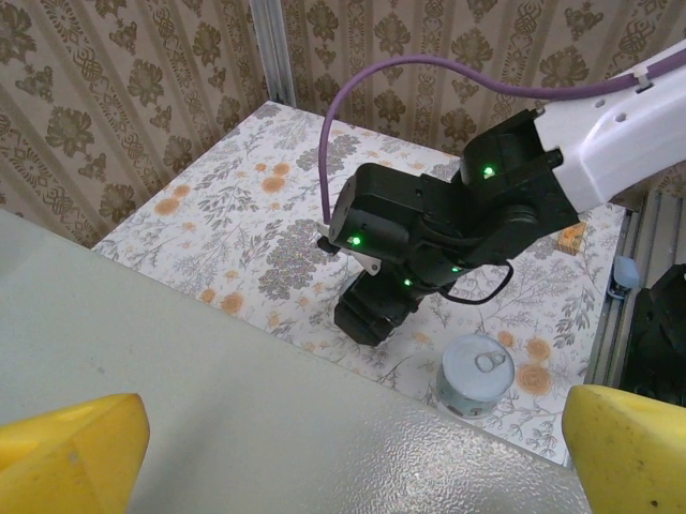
Work out how far the spot at (x=468, y=105) is from the spot at (x=327, y=435). Measure in millimetres. Just the number.
Answer:
716
Let me know the depth of the spot at (x=211, y=88). Measure in millimetres. Just the number.
Answer:
768
I'm trying to tell which is farther from the camera, the spot at (x=163, y=177) or the spot at (x=547, y=160).
Answer:
spot at (x=163, y=177)
Range to the spot at (x=327, y=435), in millimetres? Just the number.
Answer:
126
Ranking the spot at (x=328, y=465) and the spot at (x=468, y=105) by distance from the camera, which comes out farther?
Answer:
spot at (x=468, y=105)
